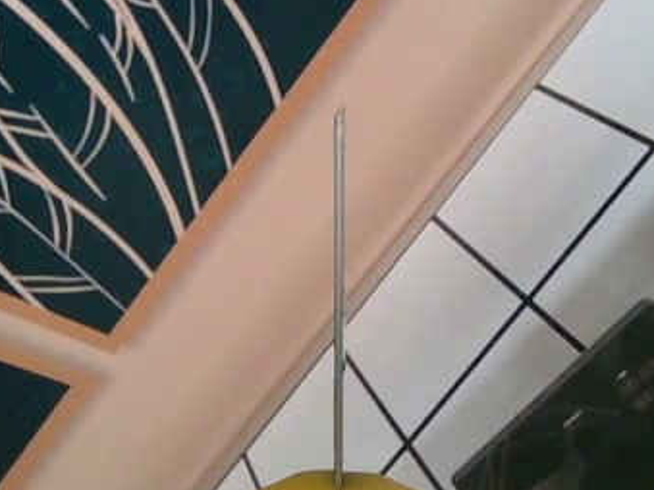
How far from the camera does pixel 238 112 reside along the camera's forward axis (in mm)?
427

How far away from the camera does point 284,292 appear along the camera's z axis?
1.624 feet

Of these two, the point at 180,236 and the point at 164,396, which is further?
the point at 164,396

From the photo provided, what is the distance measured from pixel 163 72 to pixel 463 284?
0.200 metres

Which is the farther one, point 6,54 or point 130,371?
point 130,371

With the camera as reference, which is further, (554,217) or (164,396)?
(164,396)

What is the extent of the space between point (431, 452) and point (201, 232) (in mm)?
182

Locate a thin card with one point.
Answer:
(338, 292)

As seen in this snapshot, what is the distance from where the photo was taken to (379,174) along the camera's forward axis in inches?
18.81

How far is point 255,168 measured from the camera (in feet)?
1.467

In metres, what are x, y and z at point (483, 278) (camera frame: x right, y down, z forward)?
(0.086, 0.018, 0.419)

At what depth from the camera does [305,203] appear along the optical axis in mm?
470

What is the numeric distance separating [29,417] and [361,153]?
262 mm

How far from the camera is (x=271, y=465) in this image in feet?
1.573

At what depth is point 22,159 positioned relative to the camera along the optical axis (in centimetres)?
39.5

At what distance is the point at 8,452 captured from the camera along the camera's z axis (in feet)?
1.566

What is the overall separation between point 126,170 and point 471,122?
0.211 metres

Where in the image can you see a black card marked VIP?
(612, 415)

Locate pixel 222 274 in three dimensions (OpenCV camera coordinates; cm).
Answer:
(-6.4, 1.8, 47.3)
